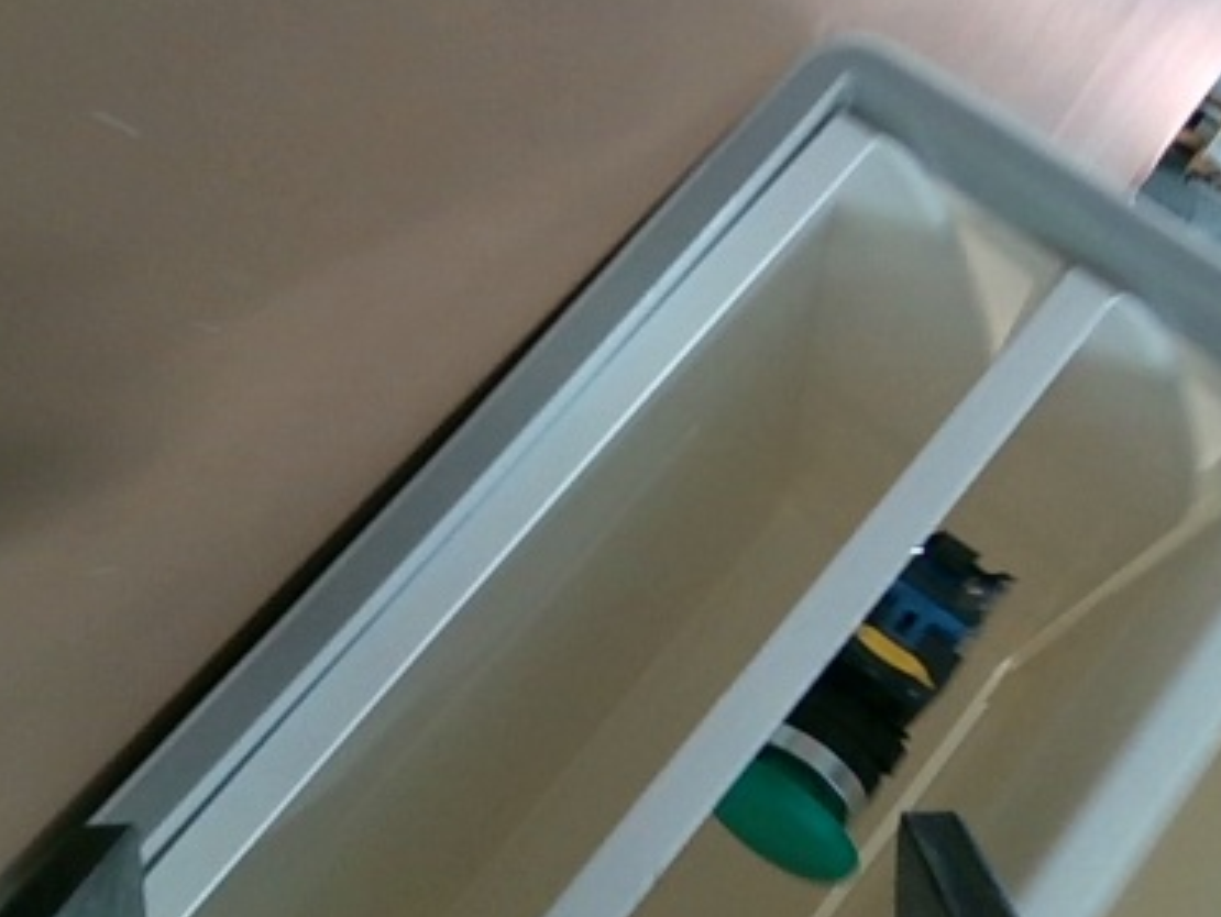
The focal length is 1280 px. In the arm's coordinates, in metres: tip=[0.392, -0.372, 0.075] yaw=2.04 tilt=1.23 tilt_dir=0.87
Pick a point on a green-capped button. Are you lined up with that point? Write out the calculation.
Green-capped button: at (800, 813)
Where the gripper would land if it went straight down: (122, 452)
Gap right in the image: about 0.045 m
Gap up in the image: about -0.111 m
Image right, in the arm's axes = (cos(yaw), sin(yaw)) = (cos(2.04), sin(2.04)) = (-0.452, 0.892)
Image up, in the arm's axes = (-sin(yaw), cos(yaw)) = (-0.892, -0.452)
Move = gap right * image right + gap up * image up = 0.045 * (-0.452, 0.892) + (-0.111) * (-0.892, -0.452) = (0.079, 0.090) m
New position = tip + move = (0.392, -0.372) + (0.079, 0.090) = (0.471, -0.282) m
Length of the move = sqrt(0.079^2 + 0.090^2) = 0.120 m
Lined up (within 0.02 m)? 0.120 >= 0.02, so no
